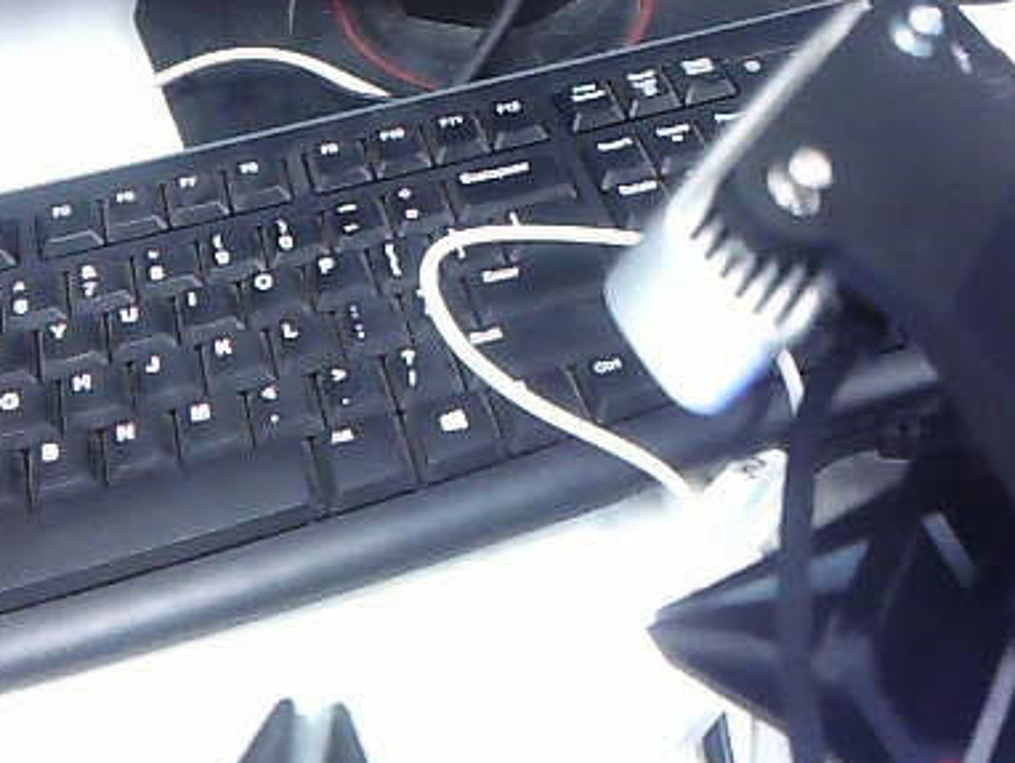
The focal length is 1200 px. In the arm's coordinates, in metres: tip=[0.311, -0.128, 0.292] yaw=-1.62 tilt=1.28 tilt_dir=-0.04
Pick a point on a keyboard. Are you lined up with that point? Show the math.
Keyboard: at (91, 416)
Where the gripper would land if it went straight down: below the picture
Offset right in the picture ≈ -0.087 m
Offset up in the picture ≈ 0.145 m
Picture right, in the arm's axes = (cos(yaw), sin(yaw)) = (cos(-1.62), sin(-1.62)) = (-0.049, -0.999)
Picture up, in the arm's axes = (-sin(yaw), cos(yaw)) = (0.999, -0.049)
Move = offset right · picture right + offset up · picture up = -0.087 · (-0.049, -0.999) + 0.145 · (0.999, -0.049) = (0.149, 0.080) m
Goal = tip + move = (0.311, -0.128) + (0.149, 0.080) = (0.460, -0.048) m
Distance to move = √(0.149² + 0.080²) = 0.169 m
Lined up (within 0.02 m)? 0.169 ≥ 0.02, so no
